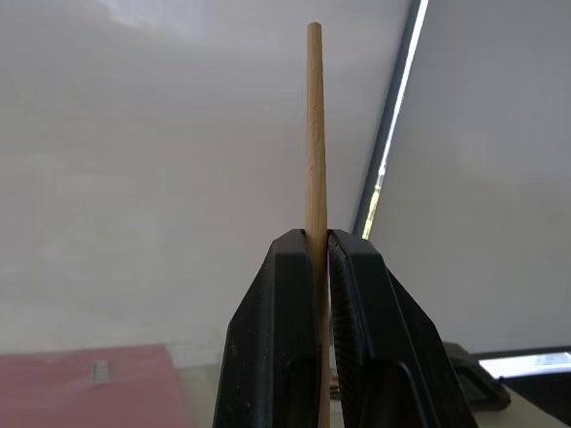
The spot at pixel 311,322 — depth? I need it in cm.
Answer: 6.2 cm.
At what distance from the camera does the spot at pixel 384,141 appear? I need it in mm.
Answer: 836 mm.
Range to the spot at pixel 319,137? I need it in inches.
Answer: 4.3 in.
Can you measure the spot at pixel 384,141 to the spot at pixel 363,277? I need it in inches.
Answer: 31.8 in.
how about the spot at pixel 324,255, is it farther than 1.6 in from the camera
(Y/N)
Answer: Y.
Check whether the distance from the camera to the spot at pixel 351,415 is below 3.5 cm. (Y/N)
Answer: N.
